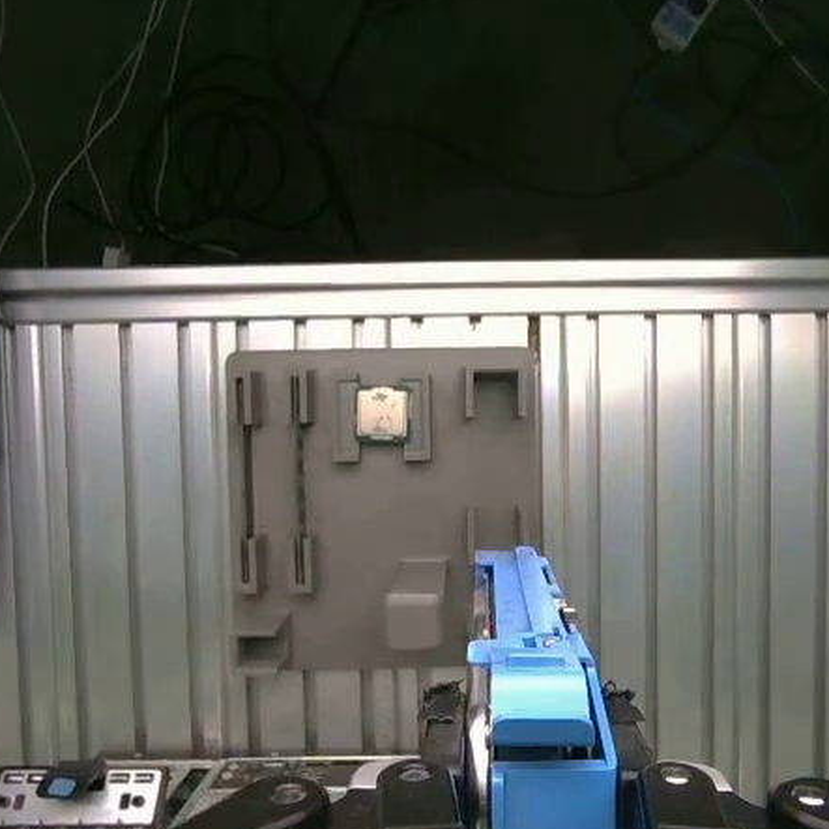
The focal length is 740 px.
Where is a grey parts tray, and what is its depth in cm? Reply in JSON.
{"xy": [382, 465], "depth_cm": 49.3}
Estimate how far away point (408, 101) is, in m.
1.283
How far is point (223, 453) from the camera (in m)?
0.500
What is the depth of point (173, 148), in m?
1.305
